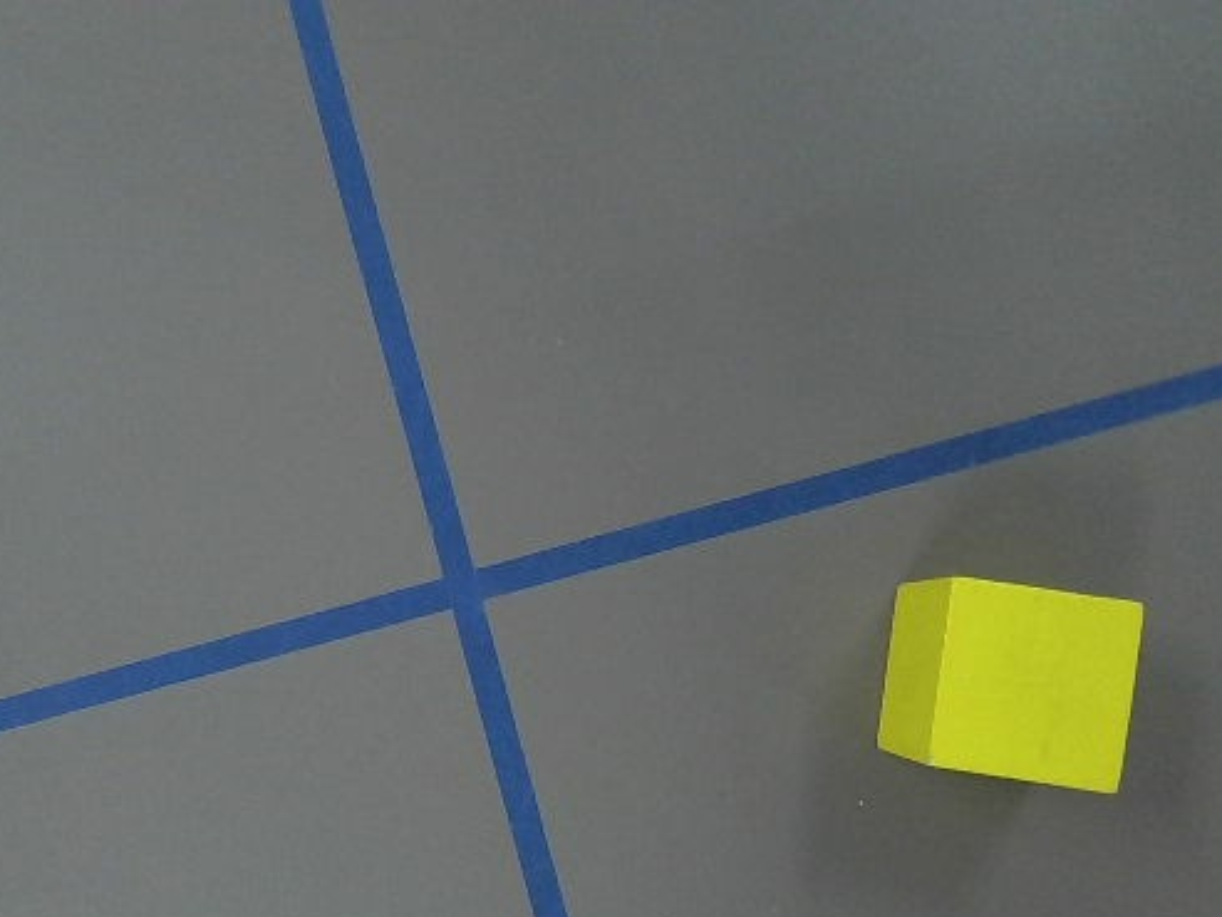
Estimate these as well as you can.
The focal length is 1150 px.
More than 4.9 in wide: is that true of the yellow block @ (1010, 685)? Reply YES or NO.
NO
